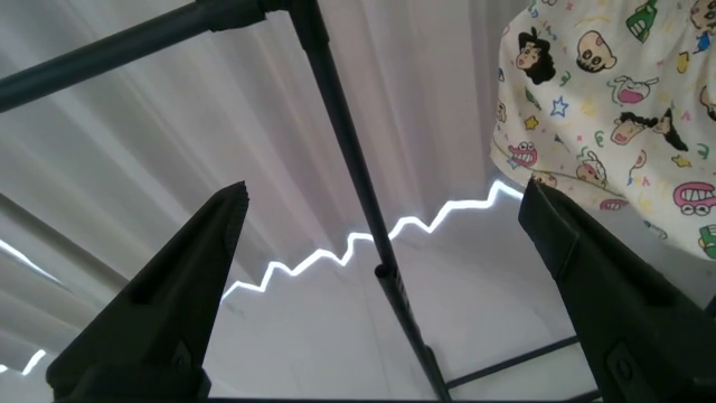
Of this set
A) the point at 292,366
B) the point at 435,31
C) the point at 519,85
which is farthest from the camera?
the point at 292,366

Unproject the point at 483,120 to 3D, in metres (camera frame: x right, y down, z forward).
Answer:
(0.399, -0.255, 1.113)

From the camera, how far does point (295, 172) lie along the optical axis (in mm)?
1069

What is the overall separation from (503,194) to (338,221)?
633mm

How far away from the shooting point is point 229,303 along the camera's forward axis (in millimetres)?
1370

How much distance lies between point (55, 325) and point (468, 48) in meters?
1.677

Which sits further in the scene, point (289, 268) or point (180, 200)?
point (289, 268)

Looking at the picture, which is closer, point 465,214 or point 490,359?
point 490,359

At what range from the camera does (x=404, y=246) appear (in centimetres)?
135.2

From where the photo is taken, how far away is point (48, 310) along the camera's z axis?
1.259 meters

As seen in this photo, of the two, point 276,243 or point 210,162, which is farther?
point 276,243

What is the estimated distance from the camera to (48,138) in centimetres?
84.4

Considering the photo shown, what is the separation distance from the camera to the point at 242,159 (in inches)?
39.62

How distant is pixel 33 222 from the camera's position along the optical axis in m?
1.006

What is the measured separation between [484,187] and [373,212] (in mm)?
1037

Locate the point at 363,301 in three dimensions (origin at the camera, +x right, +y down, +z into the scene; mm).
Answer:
(31, 342, 1266)

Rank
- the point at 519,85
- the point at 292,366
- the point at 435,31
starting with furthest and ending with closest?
1. the point at 292,366
2. the point at 435,31
3. the point at 519,85

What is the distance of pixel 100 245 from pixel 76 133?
40.9cm

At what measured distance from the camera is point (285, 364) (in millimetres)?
1204

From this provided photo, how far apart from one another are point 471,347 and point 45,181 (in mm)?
1256

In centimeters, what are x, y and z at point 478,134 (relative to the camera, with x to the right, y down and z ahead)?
(39.4, -21.7, 115.2)

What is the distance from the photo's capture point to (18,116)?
2.625 ft

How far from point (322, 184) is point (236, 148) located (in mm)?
287
